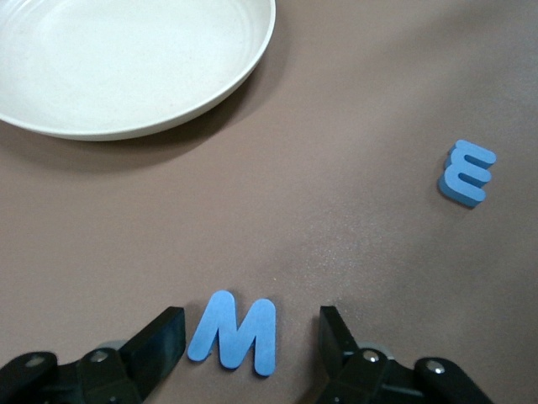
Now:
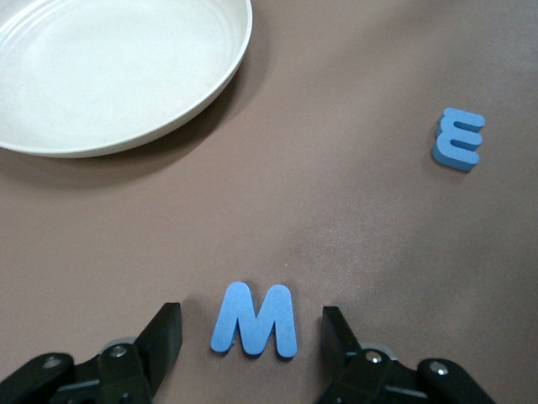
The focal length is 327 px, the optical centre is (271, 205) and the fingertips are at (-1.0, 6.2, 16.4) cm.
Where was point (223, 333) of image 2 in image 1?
[201, 342]
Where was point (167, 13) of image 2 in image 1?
[189, 2]
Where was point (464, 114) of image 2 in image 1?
[476, 149]
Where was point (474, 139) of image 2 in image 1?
[483, 175]
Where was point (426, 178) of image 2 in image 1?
[429, 209]
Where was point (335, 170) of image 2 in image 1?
[338, 188]
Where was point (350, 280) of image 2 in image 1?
[337, 303]
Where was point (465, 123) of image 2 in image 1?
[475, 157]
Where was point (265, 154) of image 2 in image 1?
[269, 161]
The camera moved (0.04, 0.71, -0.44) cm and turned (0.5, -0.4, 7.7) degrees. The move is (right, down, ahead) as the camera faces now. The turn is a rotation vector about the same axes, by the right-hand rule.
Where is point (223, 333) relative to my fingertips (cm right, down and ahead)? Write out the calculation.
In image 1: (201, 342)
Lens distortion: small
Corrected for the turn = (201, 342) rotated by (-0.5, 0.4, -7.7) degrees = (222, 353)
Parallax in y = 353 − 333 = 20 px
Pixels from centre = 353 − 205 = 148 px
Depth = (focal length × move down − pixels from centre × move ahead) / parallax = (327 × 0.71 − 148 × (-0.44)) / 20 = (232.17 − (-65.12)) / 20 = 297.29 / 20 = 14.9 cm
Right of the camera = (x − centre x) × depth / focal length = (223 − 271) × 14.9 / 327 = -2.2 cm
Down from the camera = (y − centre y) × depth / focal length = (333 − 205) × 14.9 / 327 = 5.8 cm
From the fingertips = (right, down, depth) − fingertips = (-2.2, 5.8, 14.9) − (-1.0, 6.2, 16.4) = (-1.2, -0.4, -1.5) cm
Would closing now pinch that exact spot? yes
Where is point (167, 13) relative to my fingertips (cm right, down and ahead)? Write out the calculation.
In image 1: (189, 2)
Lens distortion: small
Corrected for the turn = (189, 2) rotated by (-0.5, 0.4, -7.7) degrees = (166, 19)
Parallax in y = 19 − 13 = 6 px, too small to triangulate
Estimated depth ≈ 25.0 cm
Right of the camera = (x − centre x) × depth / focal length = (167 − 271) × 25.0 / 327 = -8.0 cm
Down from the camera = (y − centre y) × depth / focal length = (13 − 205) × 25.0 / 327 = -14.7 cm
From the fingertips = (right, down, depth) − fingertips = (-8.0, -14.7, 25.0) − (-1.0, 6.2, 16.4) = (-7.0, -20.9, 8.6) cm
Would closing now pinch that exact spot? no
